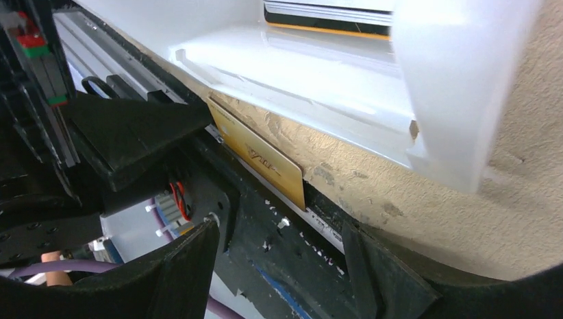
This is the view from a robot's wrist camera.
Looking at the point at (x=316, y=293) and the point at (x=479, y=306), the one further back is the point at (x=316, y=293).
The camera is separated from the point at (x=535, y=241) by 9 cm.
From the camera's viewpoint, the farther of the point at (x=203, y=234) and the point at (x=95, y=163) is the point at (x=95, y=163).
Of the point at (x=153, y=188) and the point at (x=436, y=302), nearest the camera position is the point at (x=436, y=302).
